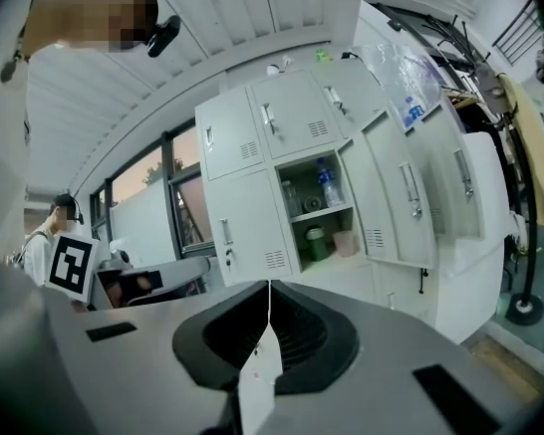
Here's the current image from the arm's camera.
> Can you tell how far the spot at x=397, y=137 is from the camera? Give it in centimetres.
Approximately 28.3 cm.
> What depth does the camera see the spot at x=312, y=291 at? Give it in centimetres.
Approximately 9.1 cm.
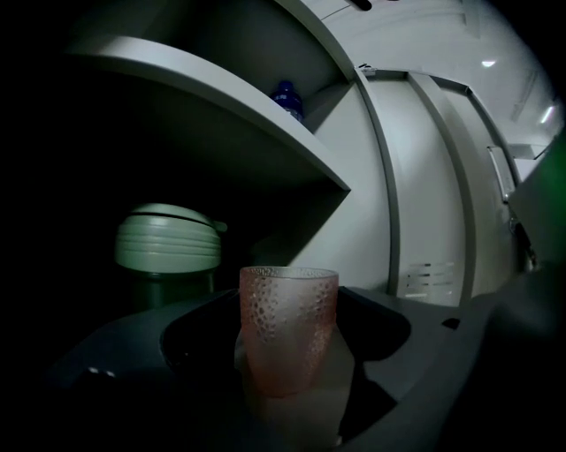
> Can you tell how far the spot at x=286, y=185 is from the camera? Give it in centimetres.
Approximately 19.1 cm.
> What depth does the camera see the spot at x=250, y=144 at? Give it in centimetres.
Approximately 10.1 cm.
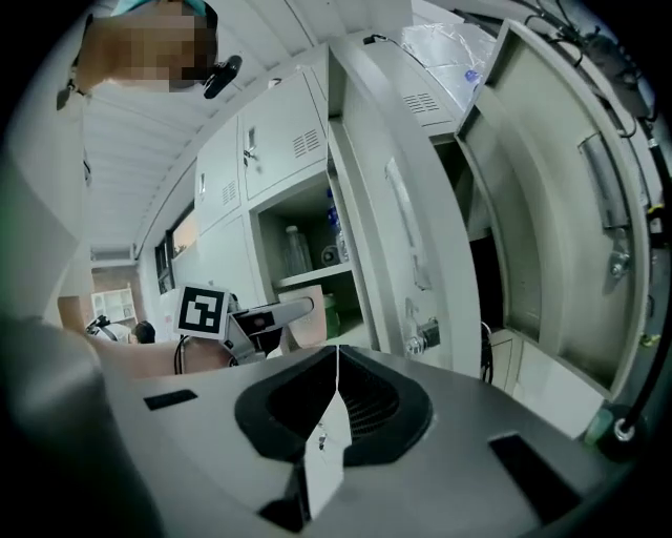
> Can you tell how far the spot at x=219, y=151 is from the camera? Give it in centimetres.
Approximately 43.8 cm.
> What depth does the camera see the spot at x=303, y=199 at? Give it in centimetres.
Approximately 46.0 cm.
